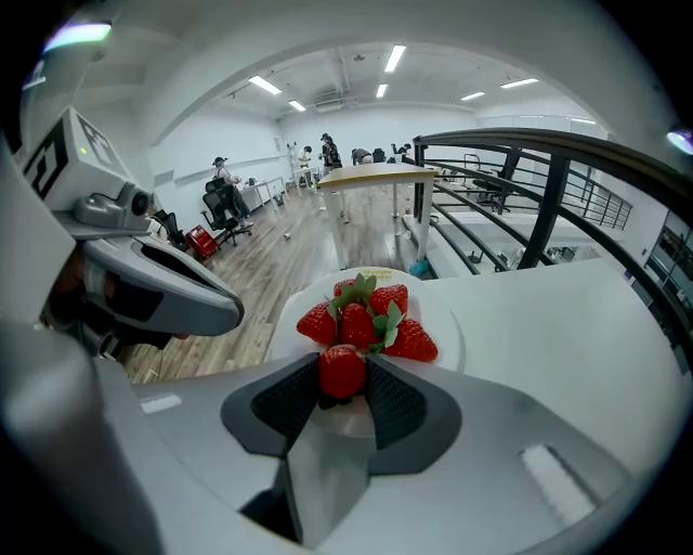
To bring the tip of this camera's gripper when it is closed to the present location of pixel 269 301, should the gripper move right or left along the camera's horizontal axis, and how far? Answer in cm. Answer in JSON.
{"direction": "left", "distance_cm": 64.8}

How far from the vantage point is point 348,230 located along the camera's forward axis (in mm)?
2121

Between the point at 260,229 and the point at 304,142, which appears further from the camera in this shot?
the point at 304,142

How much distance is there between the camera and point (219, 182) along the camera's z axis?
6.033 feet

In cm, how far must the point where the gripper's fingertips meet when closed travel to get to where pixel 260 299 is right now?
147.1

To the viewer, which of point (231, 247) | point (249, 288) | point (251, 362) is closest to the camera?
point (251, 362)

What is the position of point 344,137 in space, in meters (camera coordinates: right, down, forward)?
(0.010, -4.814, 4.750)

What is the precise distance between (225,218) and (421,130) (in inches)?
260.66

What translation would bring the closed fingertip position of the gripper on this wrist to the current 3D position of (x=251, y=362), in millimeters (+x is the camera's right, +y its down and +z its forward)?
(-594, 523, 786)

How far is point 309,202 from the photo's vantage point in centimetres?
387.5

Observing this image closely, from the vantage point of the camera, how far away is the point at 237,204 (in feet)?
7.508

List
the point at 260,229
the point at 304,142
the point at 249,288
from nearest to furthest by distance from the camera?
the point at 249,288 → the point at 260,229 → the point at 304,142

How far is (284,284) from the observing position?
58.44 inches

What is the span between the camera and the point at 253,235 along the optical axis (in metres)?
2.663

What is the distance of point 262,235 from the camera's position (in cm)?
260.5

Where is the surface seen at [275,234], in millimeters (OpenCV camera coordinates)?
(-1134, -640, 2517)

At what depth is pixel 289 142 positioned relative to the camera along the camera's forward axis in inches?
194.43

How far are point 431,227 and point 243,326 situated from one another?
207.2cm

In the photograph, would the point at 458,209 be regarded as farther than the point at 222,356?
Yes

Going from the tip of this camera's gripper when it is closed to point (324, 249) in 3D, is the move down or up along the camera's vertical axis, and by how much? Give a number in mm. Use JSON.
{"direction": "up", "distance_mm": 330}

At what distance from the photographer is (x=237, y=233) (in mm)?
2626

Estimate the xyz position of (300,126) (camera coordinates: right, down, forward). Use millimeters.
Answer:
(-1586, -5300, 4557)

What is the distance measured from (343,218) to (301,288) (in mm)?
1522

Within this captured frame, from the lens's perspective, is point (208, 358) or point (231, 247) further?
point (231, 247)

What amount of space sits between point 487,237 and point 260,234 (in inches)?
137.77

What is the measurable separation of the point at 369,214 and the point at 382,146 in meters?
4.481

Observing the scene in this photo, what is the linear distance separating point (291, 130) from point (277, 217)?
428.3 centimetres
